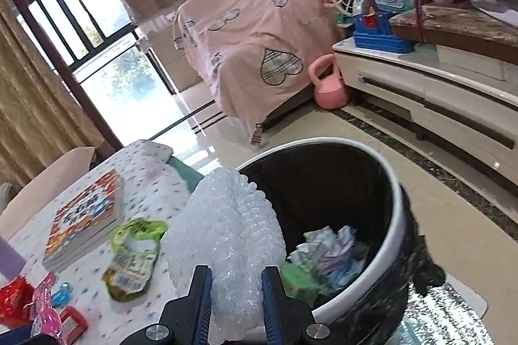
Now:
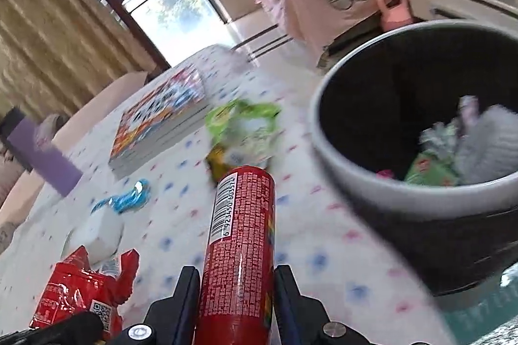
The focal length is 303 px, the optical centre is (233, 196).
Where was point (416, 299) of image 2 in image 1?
out of view
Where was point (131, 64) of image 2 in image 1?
[80, 138]
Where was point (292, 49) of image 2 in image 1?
[228, 125]
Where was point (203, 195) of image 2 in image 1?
[107, 302]
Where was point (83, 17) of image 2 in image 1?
[36, 88]
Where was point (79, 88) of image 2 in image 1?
[31, 158]
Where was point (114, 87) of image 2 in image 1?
[63, 161]
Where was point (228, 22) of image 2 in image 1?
[175, 93]
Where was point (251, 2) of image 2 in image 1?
[195, 74]
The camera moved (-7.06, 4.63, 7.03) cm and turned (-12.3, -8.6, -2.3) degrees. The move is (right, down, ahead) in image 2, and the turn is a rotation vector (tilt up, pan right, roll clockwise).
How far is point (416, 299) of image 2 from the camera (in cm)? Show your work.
In image 1: out of view, so can't triangulate
Depth ≈ 12.6 cm
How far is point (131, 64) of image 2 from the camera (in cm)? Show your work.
In image 1: (80, 138)
Lens distortion: too large to triangulate
Depth ≈ 204.0 cm
